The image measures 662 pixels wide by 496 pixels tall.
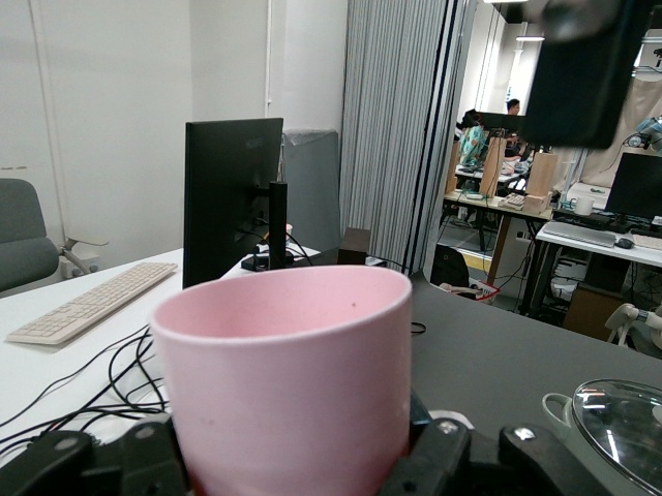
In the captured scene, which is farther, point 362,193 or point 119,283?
point 362,193

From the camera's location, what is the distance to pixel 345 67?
2.480 metres

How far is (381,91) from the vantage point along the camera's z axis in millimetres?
2364

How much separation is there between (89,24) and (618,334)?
2868 mm

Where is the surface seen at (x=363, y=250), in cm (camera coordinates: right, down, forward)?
(8.5, -0.5, 116.8)

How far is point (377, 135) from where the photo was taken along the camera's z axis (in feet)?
8.011

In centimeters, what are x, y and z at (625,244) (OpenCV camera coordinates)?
(139.3, -3.8, 190.2)

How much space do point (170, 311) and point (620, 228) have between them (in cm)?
260.4

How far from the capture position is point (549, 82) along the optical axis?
19.0 centimetres

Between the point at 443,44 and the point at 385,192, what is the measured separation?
1.446m

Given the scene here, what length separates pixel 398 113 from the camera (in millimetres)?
2330

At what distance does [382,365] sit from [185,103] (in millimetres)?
2706

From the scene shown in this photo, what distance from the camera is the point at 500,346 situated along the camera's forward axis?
952mm

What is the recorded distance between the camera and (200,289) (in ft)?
0.421

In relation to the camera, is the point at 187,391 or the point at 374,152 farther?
the point at 374,152

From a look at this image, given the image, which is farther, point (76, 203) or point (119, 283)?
point (76, 203)

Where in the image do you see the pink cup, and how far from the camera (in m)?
(284, 389), 0.081 m

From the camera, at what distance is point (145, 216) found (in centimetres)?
240.5
